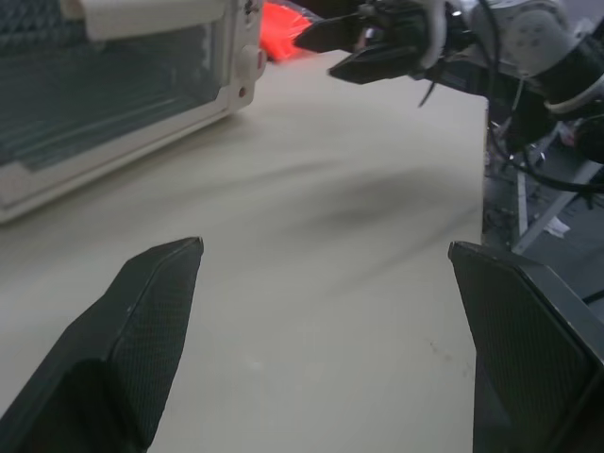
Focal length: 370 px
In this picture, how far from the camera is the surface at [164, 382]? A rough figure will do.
7 centimeters
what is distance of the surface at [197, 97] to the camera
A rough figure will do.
39 centimeters
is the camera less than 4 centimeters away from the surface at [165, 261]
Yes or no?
no
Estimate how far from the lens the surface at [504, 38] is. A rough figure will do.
33 centimeters
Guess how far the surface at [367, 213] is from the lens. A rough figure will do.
36 centimeters
